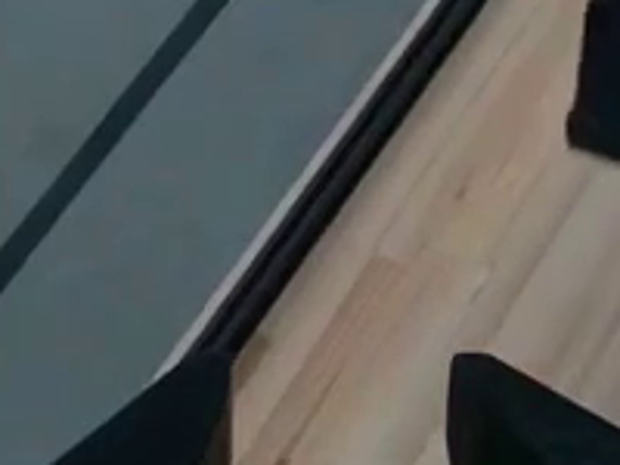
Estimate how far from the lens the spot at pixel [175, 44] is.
Approx. 2106 mm.
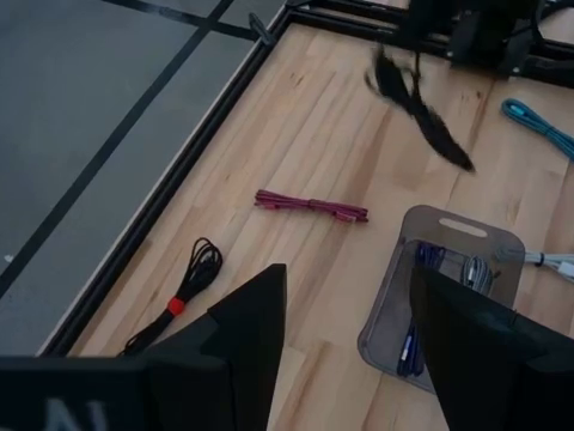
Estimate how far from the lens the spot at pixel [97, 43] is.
Approx. 2348 mm.
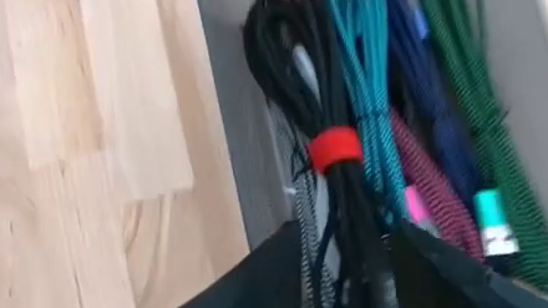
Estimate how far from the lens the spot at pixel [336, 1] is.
Approx. 190 mm.
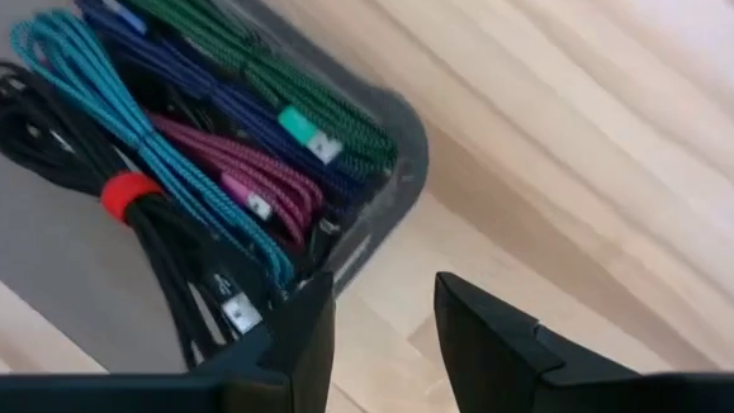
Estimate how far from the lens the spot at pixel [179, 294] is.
Approx. 157 mm.
